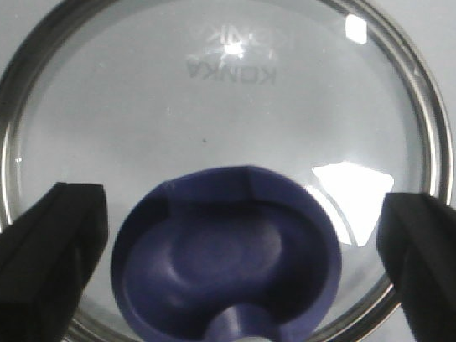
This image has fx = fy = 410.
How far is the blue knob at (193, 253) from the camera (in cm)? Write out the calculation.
True size ≈ 6.1 cm
Endpoints: (112, 253), (340, 253)
Apparent size = 340 - 112 = 228 px
Distance = focal length * true size / apparent size = 410 * 6.1 / 228 = 11.0 cm
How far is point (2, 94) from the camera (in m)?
0.148
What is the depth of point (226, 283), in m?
0.118
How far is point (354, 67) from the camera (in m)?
0.157
